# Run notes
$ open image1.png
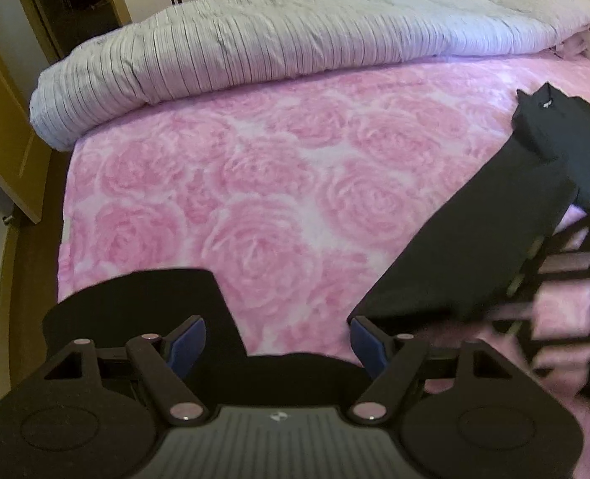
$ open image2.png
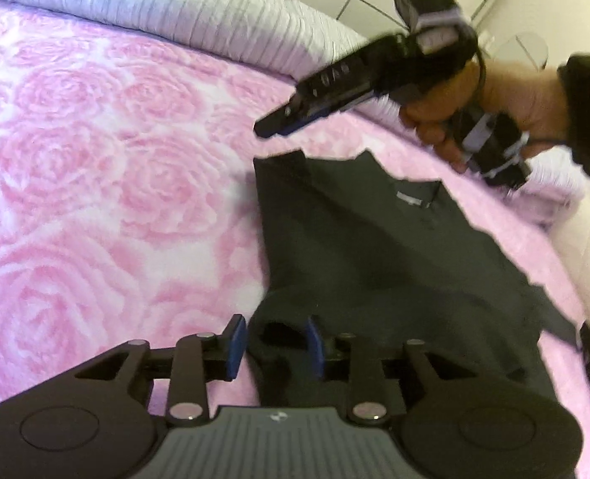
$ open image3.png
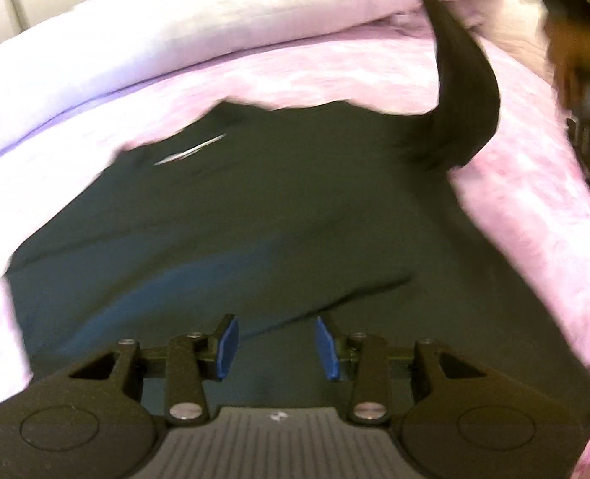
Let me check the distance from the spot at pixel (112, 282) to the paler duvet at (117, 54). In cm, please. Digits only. 37.9
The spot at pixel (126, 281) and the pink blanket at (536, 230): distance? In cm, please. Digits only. 48.9
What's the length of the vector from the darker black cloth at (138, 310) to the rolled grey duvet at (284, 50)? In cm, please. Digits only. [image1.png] 44.8
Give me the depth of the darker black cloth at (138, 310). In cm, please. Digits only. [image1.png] 27.2
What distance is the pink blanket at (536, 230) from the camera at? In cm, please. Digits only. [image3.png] 32.9
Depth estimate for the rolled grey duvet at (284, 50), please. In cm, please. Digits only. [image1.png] 45.7
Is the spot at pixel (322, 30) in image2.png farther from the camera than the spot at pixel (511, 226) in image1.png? Yes.
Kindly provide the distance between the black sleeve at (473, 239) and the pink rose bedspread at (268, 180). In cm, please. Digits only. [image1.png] 25.6
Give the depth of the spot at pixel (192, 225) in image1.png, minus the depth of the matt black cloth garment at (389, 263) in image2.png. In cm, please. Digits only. 6.7
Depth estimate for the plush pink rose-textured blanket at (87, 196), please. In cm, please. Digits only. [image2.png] 18.8
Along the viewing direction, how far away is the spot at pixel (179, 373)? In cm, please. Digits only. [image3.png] 7.5
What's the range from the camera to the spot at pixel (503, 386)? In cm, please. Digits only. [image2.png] 6.1
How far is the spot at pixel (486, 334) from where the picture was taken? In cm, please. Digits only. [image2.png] 30.3
